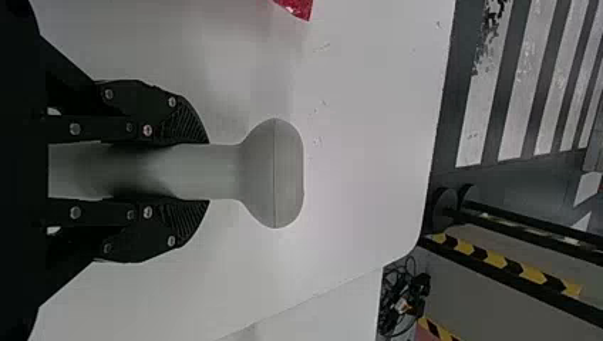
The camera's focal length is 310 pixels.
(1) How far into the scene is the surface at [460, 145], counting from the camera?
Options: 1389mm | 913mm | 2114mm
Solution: 2114mm
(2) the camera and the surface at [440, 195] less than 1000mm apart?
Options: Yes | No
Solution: No
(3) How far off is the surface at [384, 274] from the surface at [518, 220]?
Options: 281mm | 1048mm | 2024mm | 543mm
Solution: 1048mm
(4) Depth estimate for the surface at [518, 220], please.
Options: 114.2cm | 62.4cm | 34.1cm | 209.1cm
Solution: 209.1cm
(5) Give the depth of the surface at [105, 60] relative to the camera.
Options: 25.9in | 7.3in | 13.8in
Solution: 7.3in
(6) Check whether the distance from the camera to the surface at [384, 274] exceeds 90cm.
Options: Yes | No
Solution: Yes
